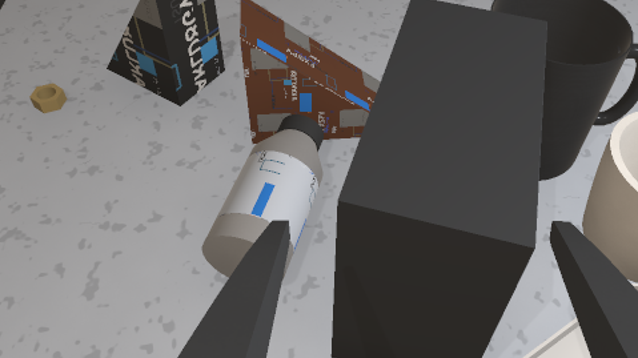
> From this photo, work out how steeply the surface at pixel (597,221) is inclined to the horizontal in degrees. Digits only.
82
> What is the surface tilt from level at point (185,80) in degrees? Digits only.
90
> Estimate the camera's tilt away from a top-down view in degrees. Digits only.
39
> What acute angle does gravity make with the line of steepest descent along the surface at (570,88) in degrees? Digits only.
0
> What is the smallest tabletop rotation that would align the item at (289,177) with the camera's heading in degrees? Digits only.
17
